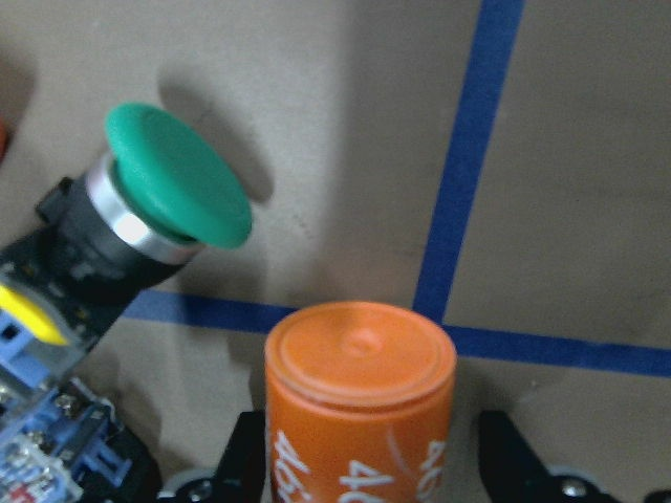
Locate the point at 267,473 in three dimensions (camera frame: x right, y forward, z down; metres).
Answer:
(-0.024, 0.164, 0.075)

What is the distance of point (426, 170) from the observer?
0.418ft

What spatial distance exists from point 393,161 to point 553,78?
4.4 centimetres

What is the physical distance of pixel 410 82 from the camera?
11.9cm

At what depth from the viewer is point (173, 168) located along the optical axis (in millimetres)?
98

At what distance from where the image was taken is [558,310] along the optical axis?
0.468 feet

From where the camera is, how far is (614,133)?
124mm

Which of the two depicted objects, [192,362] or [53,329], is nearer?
[53,329]

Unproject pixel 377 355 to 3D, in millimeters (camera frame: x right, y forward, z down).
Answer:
(9, 117, 25)

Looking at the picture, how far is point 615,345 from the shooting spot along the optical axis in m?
0.147

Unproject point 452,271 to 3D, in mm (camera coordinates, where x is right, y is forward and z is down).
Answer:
(32, 138, 6)

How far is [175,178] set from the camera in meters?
0.096

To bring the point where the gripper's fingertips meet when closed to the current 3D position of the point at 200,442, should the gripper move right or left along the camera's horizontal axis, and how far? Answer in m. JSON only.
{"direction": "left", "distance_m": 0.058}

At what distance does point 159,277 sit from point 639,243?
0.127m

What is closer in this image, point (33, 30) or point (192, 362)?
point (33, 30)

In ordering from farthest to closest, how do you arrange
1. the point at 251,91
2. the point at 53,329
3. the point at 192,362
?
the point at 192,362 > the point at 251,91 > the point at 53,329

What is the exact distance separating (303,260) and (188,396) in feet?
0.196

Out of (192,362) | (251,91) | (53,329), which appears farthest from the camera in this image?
(192,362)

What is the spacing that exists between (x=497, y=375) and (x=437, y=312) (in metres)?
0.030

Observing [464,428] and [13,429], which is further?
[464,428]

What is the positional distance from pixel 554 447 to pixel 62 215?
16.1 cm

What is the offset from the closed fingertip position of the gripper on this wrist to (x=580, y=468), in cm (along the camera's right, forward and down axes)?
(7.0, 0.4, 1.6)

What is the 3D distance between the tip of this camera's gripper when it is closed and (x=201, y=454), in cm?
5.9

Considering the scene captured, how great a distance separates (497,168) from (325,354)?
0.215 ft

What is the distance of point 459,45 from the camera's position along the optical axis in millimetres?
116

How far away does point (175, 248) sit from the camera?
10.5 centimetres
